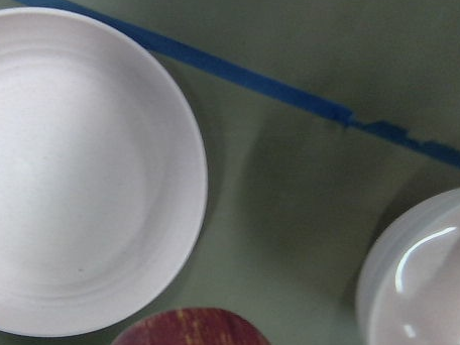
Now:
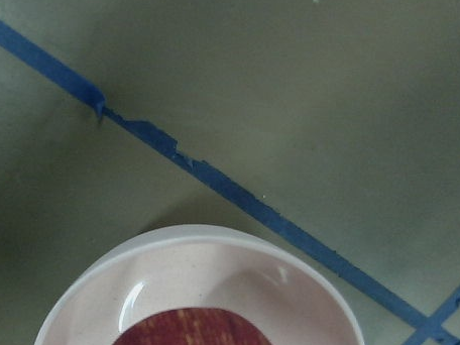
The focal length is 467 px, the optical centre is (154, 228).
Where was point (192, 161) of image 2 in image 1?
[422, 143]
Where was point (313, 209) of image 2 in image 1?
out of view
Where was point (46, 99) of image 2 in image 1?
[301, 125]
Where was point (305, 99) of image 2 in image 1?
out of view
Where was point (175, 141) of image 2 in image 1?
[406, 131]
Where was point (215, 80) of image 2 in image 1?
[432, 75]
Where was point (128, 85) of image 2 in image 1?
[364, 97]
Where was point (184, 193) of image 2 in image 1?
[418, 170]
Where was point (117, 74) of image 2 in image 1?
[354, 91]
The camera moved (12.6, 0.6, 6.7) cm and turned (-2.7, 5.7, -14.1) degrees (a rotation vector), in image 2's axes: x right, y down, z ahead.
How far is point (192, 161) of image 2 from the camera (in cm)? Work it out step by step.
In image 1: (422, 143)
Lens distortion: small
With the camera's turn undone = (422, 143) rotated by (2.7, -5.7, 14.1) degrees = (380, 185)
Disparity in x = 380 - 192 = 188 px
Pixels from centre = 380 - 154 = 226 px
Depth = (focal length · move right - pixels from centre · move ahead) / disparity = (467 · 12.6 - 226 · 6.7) / 188 = (5884.2 - 1514.2) / 188 = 4370 / 188 = 23.2 cm
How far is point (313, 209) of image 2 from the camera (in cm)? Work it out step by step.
In image 1: out of view, so can't triangulate
Estimated depth ≈ 24.2 cm
